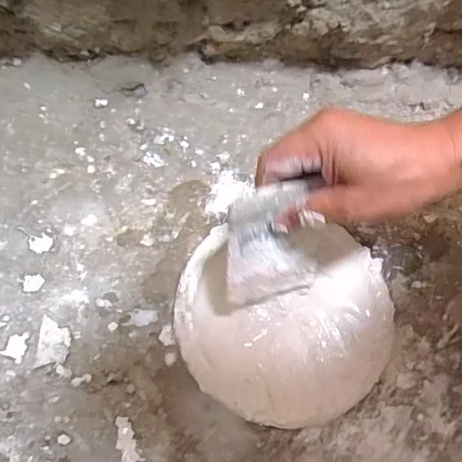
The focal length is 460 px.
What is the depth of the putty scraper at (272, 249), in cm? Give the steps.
Endpoints: (274, 183), (274, 295)
Actual span: about 8.2 cm
Span in pixels = 295 - 183 = 112 px
Distance = focal length * actual span / span in pixels = 460 * 8.2 / 112 = 33.7 cm
